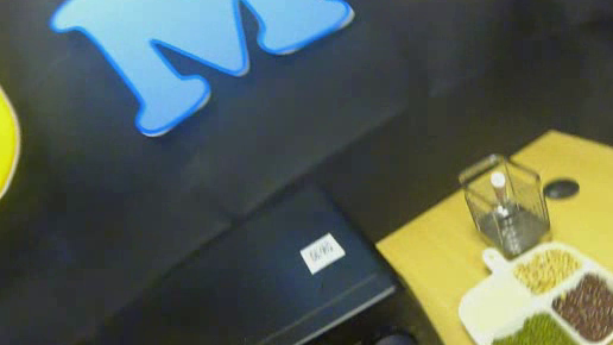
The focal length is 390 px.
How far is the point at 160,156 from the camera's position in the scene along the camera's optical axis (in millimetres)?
472

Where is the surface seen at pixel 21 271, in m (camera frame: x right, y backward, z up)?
(-0.435, -0.444, -0.138)

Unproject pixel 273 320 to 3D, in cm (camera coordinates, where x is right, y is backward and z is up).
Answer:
(-2.3, -24.7, -11.7)

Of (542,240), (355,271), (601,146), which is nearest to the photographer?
(355,271)

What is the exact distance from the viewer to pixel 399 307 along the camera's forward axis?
218mm

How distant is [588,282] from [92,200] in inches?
24.10

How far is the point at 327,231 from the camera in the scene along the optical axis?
0.33m

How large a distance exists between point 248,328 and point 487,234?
0.33 metres

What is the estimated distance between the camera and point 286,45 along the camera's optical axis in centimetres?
47.8

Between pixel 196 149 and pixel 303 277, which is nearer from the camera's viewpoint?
pixel 303 277

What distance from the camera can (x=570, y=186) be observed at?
47.9 cm

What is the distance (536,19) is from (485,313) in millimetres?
581

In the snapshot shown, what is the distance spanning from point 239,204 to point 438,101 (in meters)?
0.34

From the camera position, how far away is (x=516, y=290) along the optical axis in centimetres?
34.7

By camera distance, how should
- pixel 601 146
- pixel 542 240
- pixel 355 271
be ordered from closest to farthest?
1. pixel 355 271
2. pixel 542 240
3. pixel 601 146

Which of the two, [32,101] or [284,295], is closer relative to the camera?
[284,295]

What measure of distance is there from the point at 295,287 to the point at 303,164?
26.6 cm

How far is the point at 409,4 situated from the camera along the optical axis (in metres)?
0.50

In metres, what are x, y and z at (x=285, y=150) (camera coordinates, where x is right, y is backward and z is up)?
(-0.027, -0.508, 0.034)

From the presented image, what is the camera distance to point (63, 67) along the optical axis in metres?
0.42

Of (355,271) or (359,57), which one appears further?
(359,57)

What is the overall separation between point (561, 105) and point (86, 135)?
774mm

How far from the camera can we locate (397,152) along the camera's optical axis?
54.2 cm
